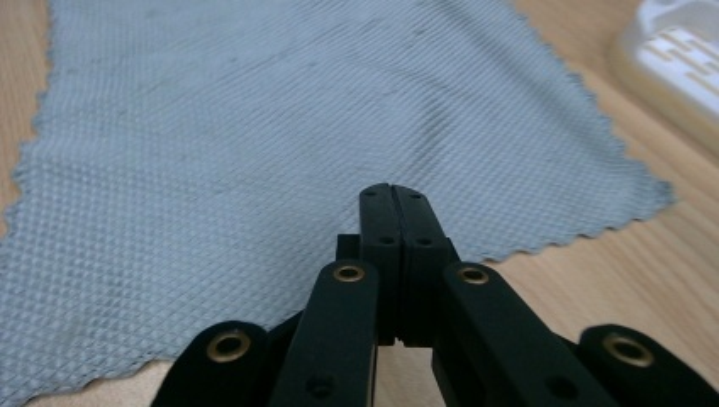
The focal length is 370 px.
Let me know the depth of the cloth at (255, 128). Use centimeters. Digits only. It may not be in the frame, in which case answer 'not visible'.

15

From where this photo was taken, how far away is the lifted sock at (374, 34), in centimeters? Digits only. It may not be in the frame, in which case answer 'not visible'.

not visible

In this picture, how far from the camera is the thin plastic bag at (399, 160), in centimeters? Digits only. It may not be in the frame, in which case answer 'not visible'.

not visible

